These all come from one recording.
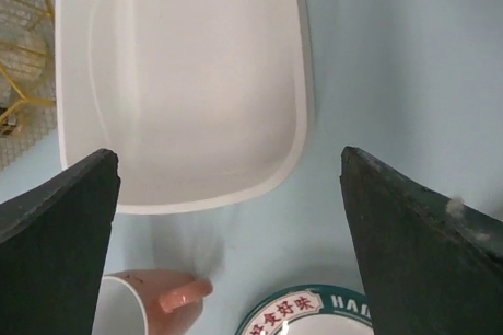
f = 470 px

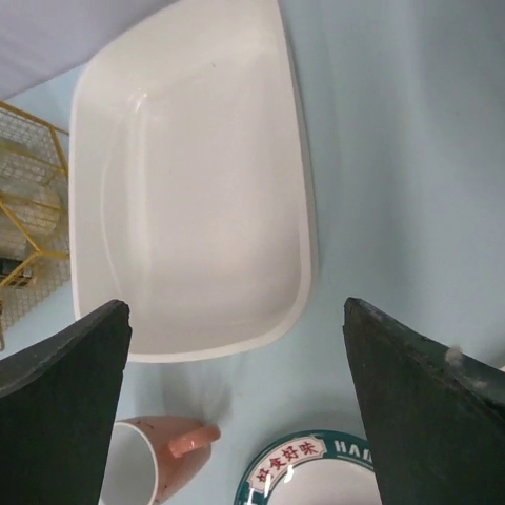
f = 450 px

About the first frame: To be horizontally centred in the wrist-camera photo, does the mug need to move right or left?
Right.

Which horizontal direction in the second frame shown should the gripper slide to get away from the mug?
Right.

